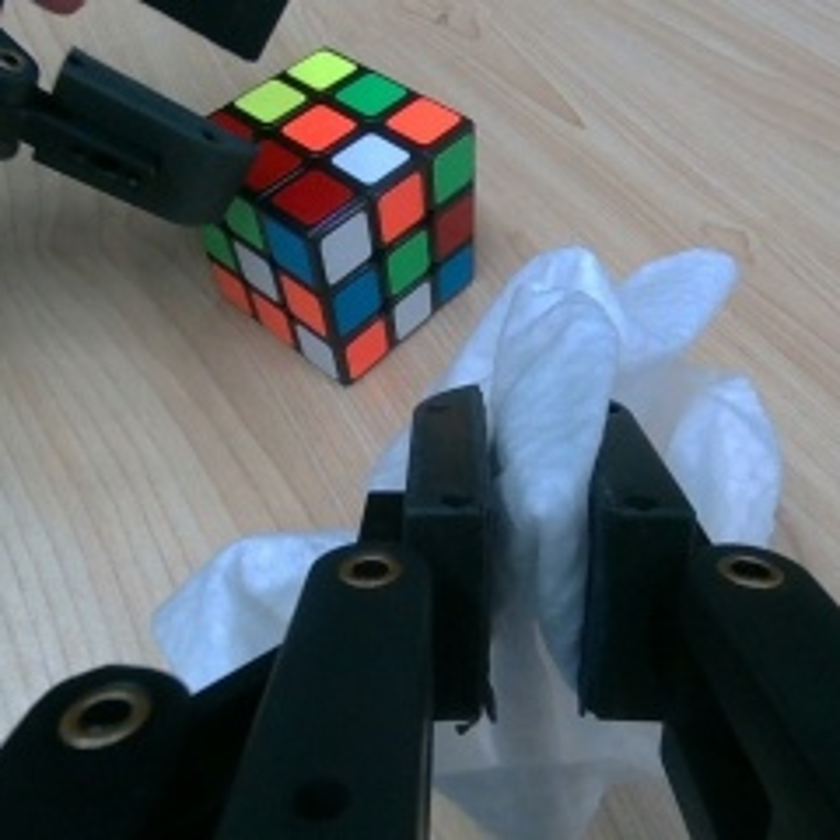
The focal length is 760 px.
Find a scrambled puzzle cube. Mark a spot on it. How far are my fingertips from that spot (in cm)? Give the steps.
Where the fingertips would meet: pixel (500, 463), depth ≈ 11.2 cm
Scrambled puzzle cube: pixel (341, 239), depth ≈ 17.7 cm
Ahead = object depth − fingertip depth = 17.7 − 11.2 = 6.5 cm
Right of the fingertips ≈ -3.2 cm
Down from the fingertips ≈ -4.8 cm
Distance = √(ahead² + right² + down²) = √(6.5² + (-3.2)² + (-4.8)²) = 8.7 cm
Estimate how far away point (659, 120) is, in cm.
27.9
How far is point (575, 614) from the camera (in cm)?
8.4
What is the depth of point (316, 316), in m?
0.195
